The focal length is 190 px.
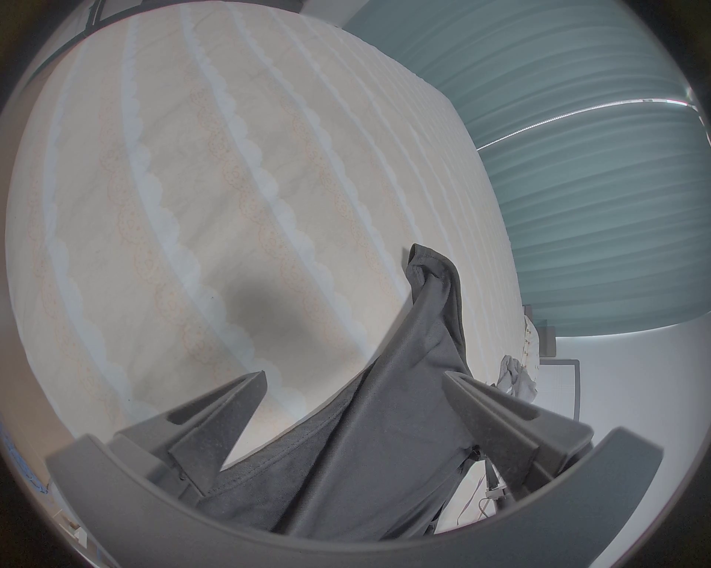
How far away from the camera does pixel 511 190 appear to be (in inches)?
40.00

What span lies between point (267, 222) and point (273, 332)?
3.05 inches

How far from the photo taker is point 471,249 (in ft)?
1.250

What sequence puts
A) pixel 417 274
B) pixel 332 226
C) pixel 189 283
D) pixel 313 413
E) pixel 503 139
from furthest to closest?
pixel 503 139 > pixel 417 274 > pixel 332 226 > pixel 313 413 > pixel 189 283

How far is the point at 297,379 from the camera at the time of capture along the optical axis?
0.127 m

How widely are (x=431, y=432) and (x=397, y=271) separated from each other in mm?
228

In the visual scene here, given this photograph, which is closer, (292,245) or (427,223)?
(292,245)

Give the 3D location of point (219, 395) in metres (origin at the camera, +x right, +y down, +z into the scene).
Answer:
(-0.055, 0.046, 0.061)

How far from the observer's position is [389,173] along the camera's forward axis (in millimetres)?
222

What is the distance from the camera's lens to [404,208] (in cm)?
23.1

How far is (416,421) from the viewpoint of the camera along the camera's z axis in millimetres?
198

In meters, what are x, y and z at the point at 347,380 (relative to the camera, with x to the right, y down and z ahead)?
(-0.006, 0.082, 0.153)

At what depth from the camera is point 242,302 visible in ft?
0.365

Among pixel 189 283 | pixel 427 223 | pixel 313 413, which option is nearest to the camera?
pixel 189 283

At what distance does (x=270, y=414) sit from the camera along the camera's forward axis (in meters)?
0.110

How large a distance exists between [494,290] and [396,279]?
462mm

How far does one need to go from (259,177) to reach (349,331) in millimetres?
143

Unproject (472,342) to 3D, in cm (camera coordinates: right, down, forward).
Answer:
(23.1, 11.6, 33.3)

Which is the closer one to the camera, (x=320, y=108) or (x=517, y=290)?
(x=320, y=108)

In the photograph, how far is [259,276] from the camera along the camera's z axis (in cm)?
12.0

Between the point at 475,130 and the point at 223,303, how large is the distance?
162.3 cm

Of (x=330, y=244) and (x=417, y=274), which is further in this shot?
(x=417, y=274)

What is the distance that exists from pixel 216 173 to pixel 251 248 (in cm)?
6.1
